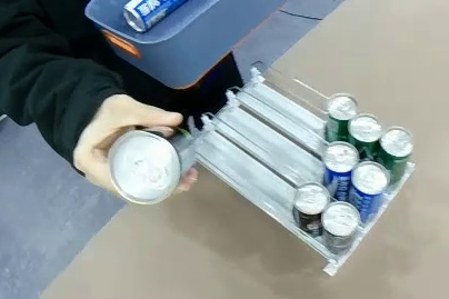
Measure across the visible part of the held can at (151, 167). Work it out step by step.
Physical span ≈ 5.2 cm
Edges: (151, 132), (151, 203)
Span in the image = 203 - 132 = 71 px
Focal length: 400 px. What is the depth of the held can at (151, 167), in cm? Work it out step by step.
Depth = focal length * physical span / span in the image = 400 * 5.2 / 71 = 29.3 cm
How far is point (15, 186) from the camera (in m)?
1.99
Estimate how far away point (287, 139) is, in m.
0.76
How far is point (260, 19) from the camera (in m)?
0.57
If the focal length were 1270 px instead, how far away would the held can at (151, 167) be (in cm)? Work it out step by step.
Depth = focal length * physical span / span in the image = 1270 * 5.2 / 71 = 93.0 cm
